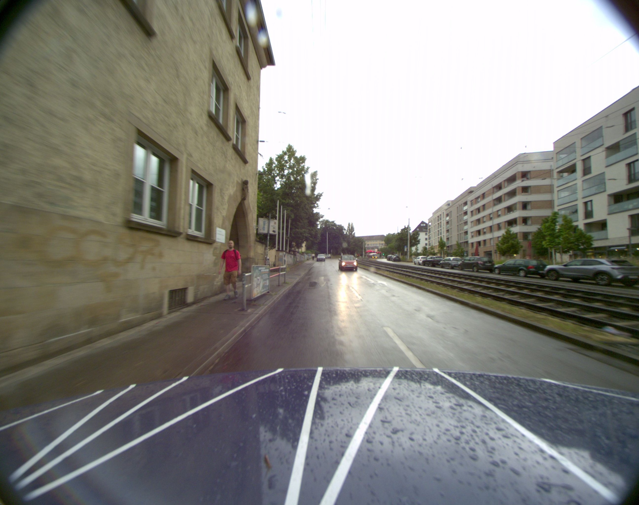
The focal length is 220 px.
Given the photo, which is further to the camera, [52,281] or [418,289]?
[418,289]

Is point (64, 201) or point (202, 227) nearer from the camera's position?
point (64, 201)

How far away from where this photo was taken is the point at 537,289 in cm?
1108

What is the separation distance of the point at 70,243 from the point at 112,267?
71 cm

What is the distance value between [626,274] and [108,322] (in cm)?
2192

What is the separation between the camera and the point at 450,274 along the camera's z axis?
18888mm

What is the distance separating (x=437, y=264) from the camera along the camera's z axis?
1284 inches

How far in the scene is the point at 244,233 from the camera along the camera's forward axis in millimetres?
10423

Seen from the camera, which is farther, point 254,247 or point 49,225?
point 254,247

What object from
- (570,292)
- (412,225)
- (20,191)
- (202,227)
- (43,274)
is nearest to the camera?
(20,191)

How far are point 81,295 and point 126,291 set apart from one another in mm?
752

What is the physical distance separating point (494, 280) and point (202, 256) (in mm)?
16359

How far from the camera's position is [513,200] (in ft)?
145

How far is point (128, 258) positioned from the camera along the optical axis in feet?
13.2

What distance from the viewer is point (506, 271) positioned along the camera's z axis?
1909 cm

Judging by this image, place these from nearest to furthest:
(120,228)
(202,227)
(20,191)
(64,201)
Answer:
(20,191)
(64,201)
(120,228)
(202,227)

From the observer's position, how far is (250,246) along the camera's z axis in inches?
419

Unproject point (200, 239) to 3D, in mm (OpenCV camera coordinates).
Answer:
(-3624, -459, 6768)

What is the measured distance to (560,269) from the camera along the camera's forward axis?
1491 cm

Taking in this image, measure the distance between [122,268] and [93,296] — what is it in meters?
0.63

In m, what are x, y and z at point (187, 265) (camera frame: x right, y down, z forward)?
(-3.43, 0.26, 5.77)

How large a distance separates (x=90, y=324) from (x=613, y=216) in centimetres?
4404

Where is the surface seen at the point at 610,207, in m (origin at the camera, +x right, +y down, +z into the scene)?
(33.97, -5.52, 26.35)
